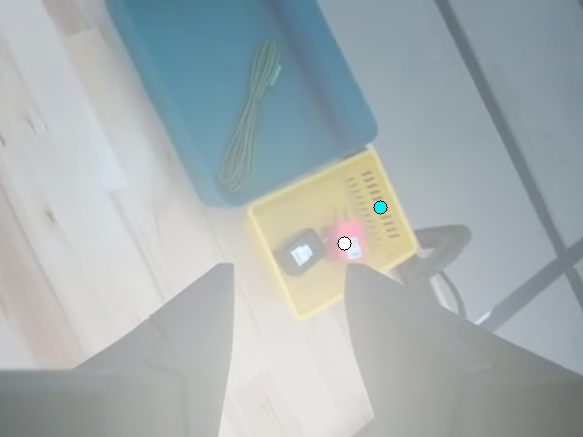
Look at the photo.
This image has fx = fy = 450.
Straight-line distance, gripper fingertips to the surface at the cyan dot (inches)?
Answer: 14.9in
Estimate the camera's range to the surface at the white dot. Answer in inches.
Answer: 17.6in
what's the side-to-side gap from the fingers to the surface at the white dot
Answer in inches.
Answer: right by 3.2in
